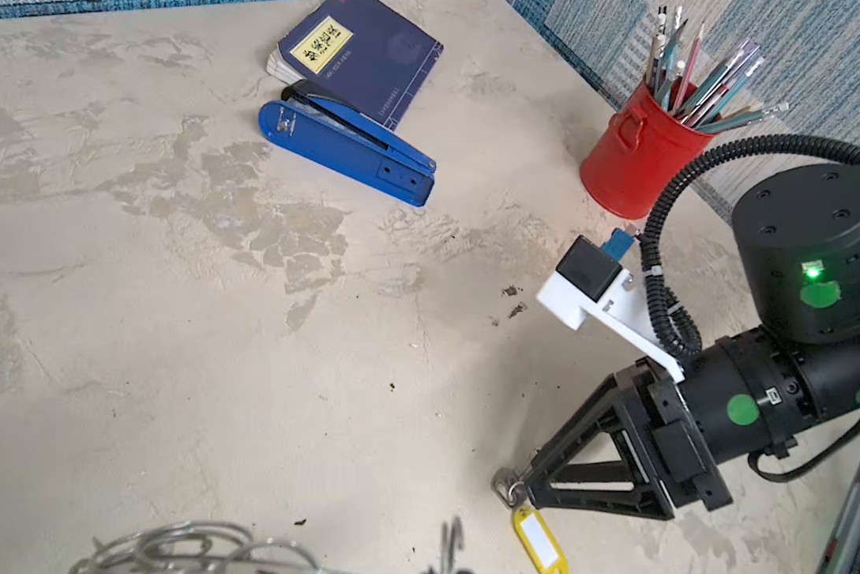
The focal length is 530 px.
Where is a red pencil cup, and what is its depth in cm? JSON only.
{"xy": [644, 147], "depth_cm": 52.8}
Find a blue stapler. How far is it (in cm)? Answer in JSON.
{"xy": [307, 121], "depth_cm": 44.7}
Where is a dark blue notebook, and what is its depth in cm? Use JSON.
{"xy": [354, 48], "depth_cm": 55.2}
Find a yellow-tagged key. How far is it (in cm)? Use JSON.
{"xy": [544, 549], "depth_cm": 34.4}
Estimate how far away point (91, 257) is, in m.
0.35
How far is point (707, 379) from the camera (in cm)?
28.2
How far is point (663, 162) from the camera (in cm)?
53.0
